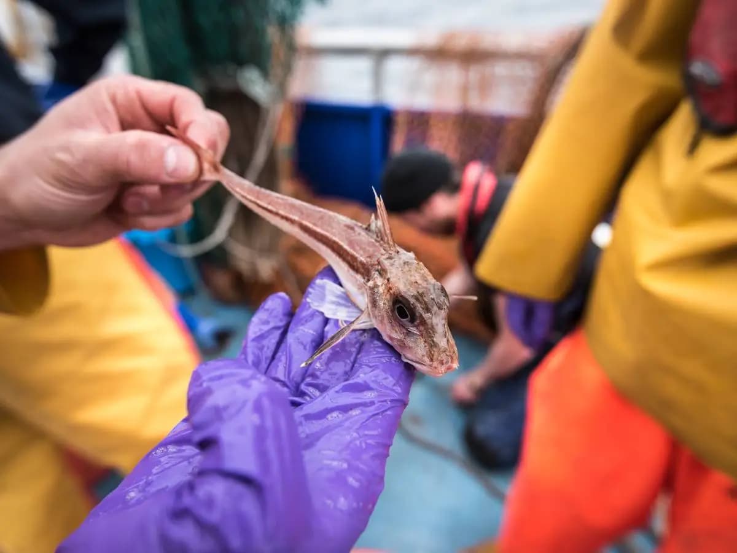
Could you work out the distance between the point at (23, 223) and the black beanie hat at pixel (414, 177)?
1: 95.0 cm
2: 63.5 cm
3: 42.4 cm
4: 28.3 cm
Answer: 1
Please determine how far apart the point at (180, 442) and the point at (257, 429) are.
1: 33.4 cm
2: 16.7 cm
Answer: 2
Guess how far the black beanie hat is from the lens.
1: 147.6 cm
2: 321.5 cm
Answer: 1
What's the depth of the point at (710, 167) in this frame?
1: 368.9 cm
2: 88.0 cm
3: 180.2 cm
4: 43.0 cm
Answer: 2
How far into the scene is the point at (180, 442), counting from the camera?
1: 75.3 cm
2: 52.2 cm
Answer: 1
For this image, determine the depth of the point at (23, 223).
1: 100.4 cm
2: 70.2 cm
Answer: 1
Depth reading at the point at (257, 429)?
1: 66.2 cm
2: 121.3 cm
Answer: 1
